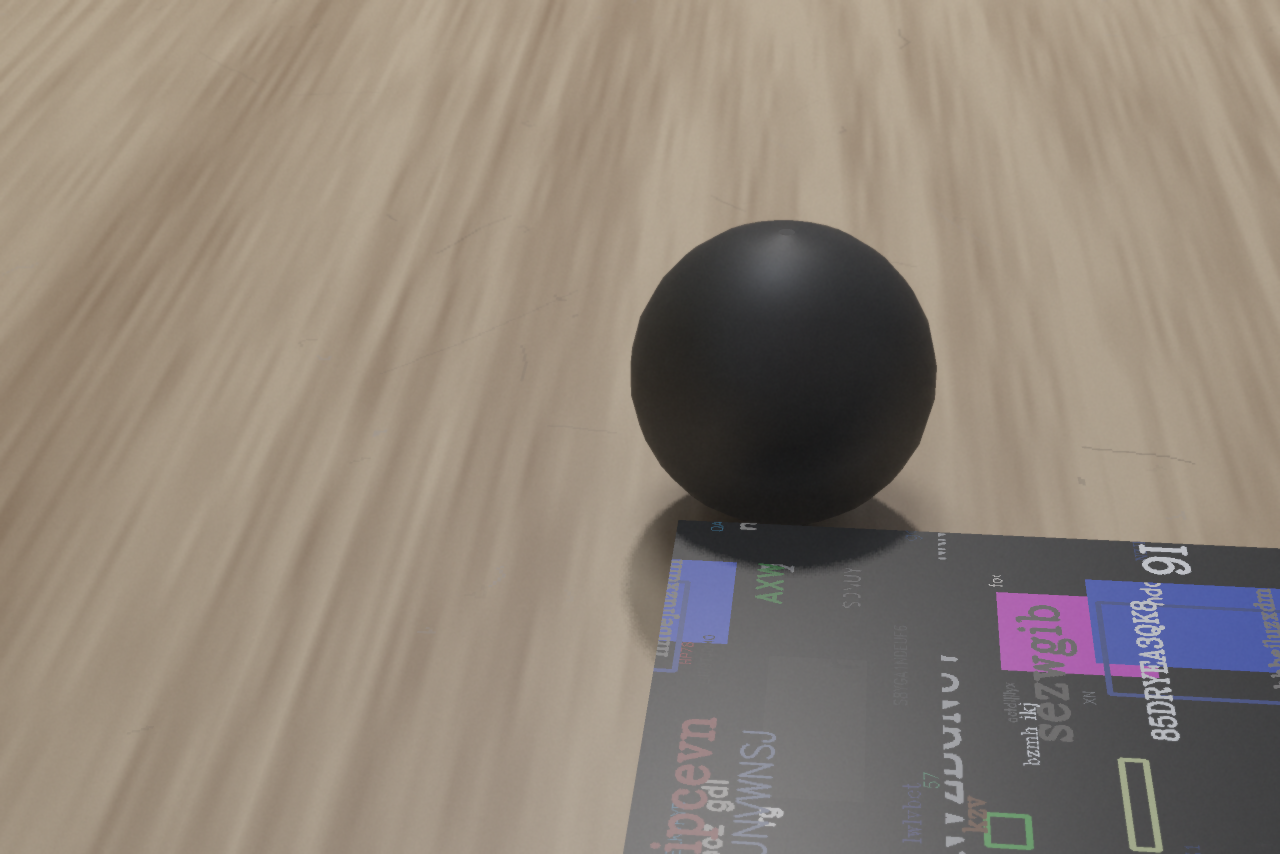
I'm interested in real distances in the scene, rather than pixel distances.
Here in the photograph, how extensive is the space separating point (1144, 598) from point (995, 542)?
22mm

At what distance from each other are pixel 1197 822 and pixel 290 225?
22.9 centimetres

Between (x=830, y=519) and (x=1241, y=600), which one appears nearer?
(x=1241, y=600)

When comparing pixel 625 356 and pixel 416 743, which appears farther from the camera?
pixel 625 356

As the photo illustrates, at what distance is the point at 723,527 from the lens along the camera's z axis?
0.302 meters

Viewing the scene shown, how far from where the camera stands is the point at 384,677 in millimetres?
295

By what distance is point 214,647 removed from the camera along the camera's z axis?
0.301 metres

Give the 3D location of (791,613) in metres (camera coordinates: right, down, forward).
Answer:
(0.019, 0.023, 0.284)

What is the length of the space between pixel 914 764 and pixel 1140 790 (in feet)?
0.081

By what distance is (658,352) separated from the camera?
31.0 centimetres

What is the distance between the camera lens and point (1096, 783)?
0.253m

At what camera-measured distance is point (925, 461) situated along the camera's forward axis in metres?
0.344

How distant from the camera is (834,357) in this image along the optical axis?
0.990ft

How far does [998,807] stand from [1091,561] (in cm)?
5.4

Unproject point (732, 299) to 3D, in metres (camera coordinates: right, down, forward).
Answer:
(0.012, -0.017, 0.305)

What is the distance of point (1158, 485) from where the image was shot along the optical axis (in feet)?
1.106

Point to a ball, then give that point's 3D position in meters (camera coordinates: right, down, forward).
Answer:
[783,372], at (0.019, -0.007, 0.301)

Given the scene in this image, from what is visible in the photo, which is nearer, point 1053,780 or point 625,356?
point 1053,780
